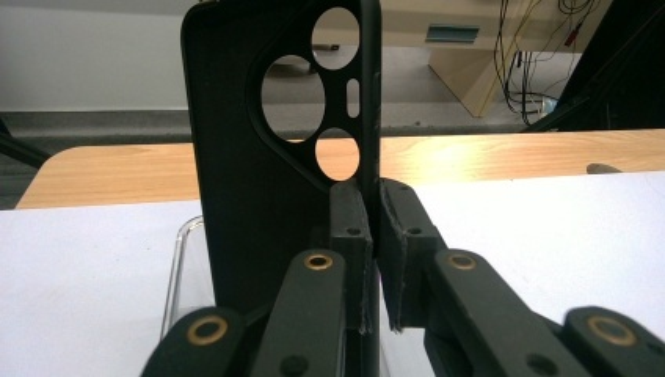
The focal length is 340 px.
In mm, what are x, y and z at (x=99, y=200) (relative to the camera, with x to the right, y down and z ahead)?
(-183, 10, 264)

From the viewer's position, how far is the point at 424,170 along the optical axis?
0.334 metres

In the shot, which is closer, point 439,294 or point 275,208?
point 439,294

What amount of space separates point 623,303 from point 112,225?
0.346 metres

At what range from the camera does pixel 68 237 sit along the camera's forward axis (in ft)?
0.708

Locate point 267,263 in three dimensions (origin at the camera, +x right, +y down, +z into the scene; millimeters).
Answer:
(-26, 29, 132)

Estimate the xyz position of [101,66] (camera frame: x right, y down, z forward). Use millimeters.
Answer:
(-764, -398, 1109)

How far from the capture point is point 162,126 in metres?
1.290

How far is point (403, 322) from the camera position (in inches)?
3.21

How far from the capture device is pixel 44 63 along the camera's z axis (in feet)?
3.507

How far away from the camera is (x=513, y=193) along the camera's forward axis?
0.293 metres

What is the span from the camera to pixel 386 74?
185.9cm

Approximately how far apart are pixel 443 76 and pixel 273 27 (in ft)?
6.396

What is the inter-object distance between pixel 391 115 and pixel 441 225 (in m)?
1.364

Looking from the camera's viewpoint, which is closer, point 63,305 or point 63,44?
point 63,305

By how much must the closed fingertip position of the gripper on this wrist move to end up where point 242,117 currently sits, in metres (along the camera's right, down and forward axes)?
(-0.041, -0.032, 0.004)

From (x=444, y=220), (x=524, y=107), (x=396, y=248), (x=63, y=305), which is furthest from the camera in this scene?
(x=524, y=107)

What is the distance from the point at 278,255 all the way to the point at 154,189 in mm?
194

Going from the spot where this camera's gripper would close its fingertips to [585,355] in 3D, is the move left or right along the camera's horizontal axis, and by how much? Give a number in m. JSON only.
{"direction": "right", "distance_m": 0.030}

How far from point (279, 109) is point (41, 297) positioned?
4.486 feet

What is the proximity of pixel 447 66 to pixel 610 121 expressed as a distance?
80.5 centimetres

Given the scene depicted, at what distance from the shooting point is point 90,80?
113.2 centimetres

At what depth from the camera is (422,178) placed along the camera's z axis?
325 millimetres

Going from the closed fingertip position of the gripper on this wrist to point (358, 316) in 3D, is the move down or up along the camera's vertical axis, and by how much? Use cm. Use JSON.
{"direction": "down", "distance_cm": 2.2}

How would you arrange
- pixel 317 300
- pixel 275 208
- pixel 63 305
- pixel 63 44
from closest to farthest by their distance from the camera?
pixel 317 300, pixel 275 208, pixel 63 305, pixel 63 44

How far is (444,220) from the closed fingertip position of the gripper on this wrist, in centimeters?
16.8

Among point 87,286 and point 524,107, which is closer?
point 87,286
